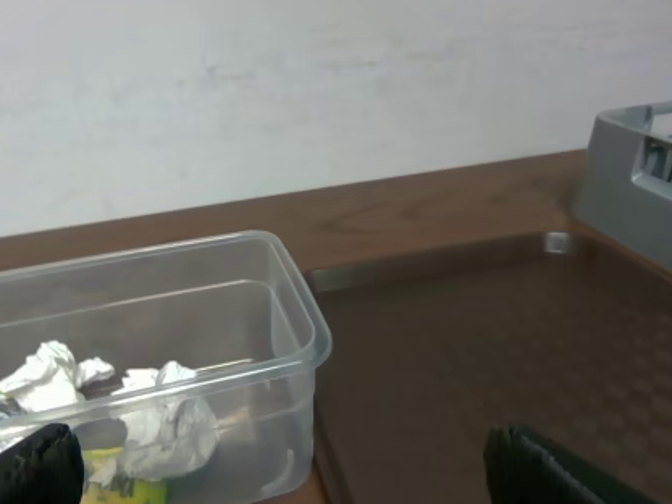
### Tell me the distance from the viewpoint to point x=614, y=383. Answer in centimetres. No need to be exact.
roughly 35 centimetres

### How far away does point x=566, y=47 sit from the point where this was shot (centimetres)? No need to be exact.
roughly 67 centimetres

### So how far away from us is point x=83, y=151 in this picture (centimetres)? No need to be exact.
roughly 54 centimetres

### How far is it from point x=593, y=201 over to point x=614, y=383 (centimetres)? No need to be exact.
roughly 23 centimetres

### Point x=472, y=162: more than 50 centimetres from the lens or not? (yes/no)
yes

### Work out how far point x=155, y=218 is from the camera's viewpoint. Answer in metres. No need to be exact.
roughly 0.58 metres

